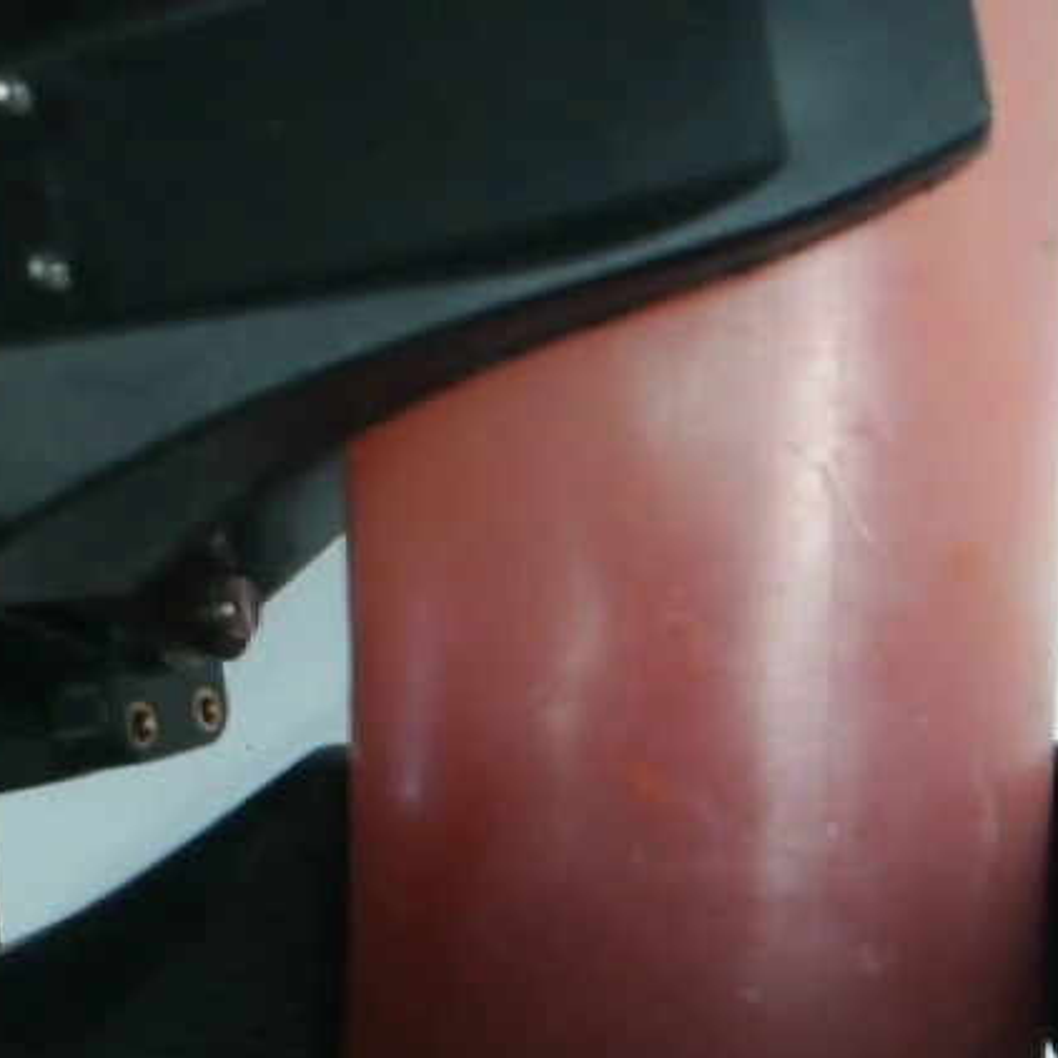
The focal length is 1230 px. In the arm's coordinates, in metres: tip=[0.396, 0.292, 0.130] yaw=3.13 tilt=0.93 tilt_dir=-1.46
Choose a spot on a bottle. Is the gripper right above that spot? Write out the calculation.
Bottle: at (713, 750)
Going straight down, the gripper lands at: (701, 897)
Gap right in the image ≈ 0.007 m
Gap up in the image ≈ -0.002 m
Image right, in the arm's axes = (cos(yaw), sin(yaw)) = (cos(3.13), sin(3.13)) = (-1.000, 0.012)
Image up, in the arm's axes = (-sin(yaw), cos(yaw)) = (-0.012, -1.000)
Move = gap right × image right + gap up × image up = 0.007 × (-1.000, 0.012) + (-0.002) × (-0.012, -1.000) = (-0.007, 0.002) m
Target = tip + move = (0.396, 0.292) + (-0.007, 0.002) = (0.389, 0.294) m
Length of the move = √((-0.007)² + 0.002²) = 0.007 m
Lined up (within 0.02 m)? 0.007 < 0.02, so yes
